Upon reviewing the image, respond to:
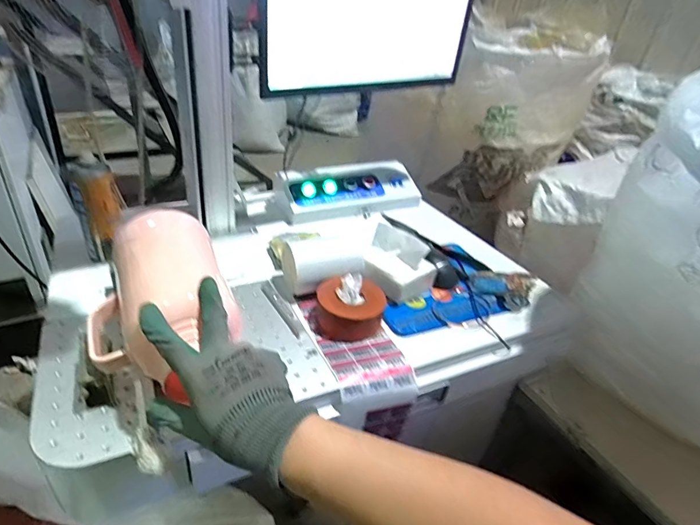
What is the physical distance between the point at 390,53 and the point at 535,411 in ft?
2.867

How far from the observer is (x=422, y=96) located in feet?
3.996

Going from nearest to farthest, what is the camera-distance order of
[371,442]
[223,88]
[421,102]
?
[371,442]
[223,88]
[421,102]

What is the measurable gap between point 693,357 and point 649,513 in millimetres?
215

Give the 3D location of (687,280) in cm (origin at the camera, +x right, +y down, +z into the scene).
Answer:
(40.2, 2.2, 56.2)

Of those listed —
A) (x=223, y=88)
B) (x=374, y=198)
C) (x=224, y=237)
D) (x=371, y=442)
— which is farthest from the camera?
(x=374, y=198)

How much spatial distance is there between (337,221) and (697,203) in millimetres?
563

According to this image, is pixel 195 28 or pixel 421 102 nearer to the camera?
pixel 195 28

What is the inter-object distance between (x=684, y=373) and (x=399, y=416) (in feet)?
1.237

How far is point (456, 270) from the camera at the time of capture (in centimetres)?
76.9

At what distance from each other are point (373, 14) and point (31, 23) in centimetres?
156.0

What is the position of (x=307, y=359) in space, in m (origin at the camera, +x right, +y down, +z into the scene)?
(-0.058, 0.128, 0.558)

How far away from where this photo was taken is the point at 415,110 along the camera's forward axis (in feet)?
4.107

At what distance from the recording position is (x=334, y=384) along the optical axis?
52.9 centimetres

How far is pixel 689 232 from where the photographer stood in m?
0.539

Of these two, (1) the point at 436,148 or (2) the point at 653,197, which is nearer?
(2) the point at 653,197

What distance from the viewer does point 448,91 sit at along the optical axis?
123.2cm

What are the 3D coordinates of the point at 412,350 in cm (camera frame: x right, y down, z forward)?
(8.4, 12.3, 60.7)

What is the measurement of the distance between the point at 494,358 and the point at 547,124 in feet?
3.251

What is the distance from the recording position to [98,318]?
0.476m

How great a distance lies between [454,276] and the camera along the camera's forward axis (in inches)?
29.58

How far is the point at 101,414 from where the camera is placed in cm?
44.1

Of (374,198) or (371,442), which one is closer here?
(371,442)
